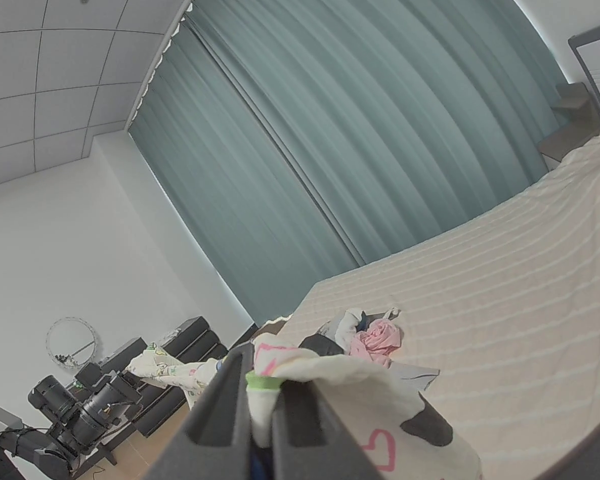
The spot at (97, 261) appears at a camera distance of 2246 mm.
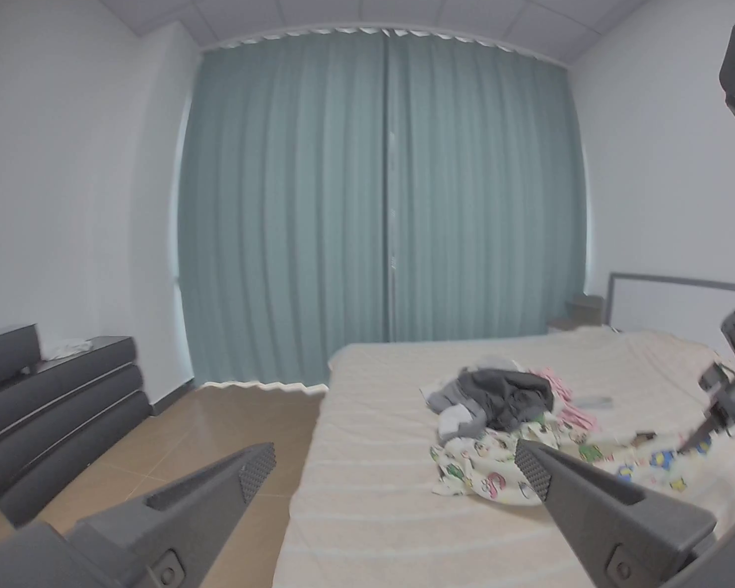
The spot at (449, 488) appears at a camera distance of 402 mm.
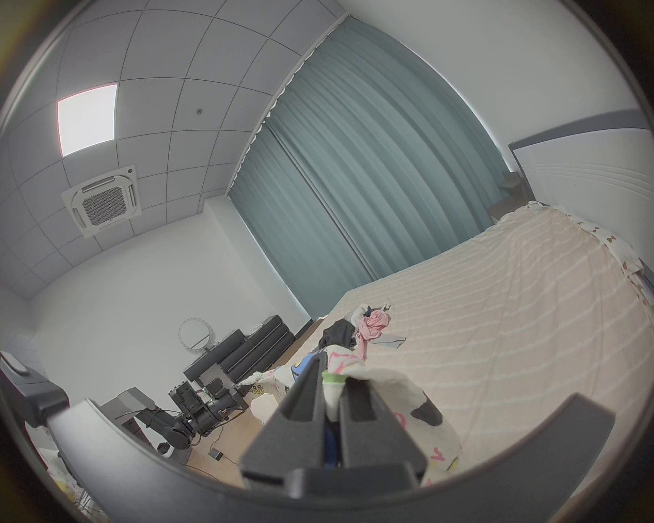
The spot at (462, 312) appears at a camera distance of 628 mm.
